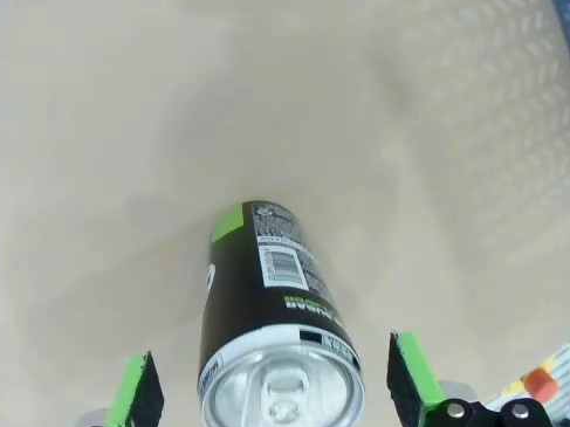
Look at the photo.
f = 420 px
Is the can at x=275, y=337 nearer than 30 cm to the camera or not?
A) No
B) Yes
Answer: B
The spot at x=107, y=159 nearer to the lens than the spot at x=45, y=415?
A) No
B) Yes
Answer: B
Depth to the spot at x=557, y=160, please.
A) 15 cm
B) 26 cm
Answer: B
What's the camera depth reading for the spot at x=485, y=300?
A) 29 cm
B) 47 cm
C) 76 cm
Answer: A
